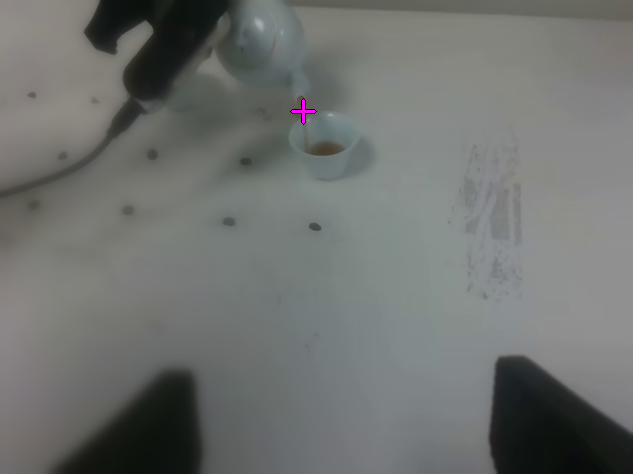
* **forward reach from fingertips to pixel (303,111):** 43 centimetres
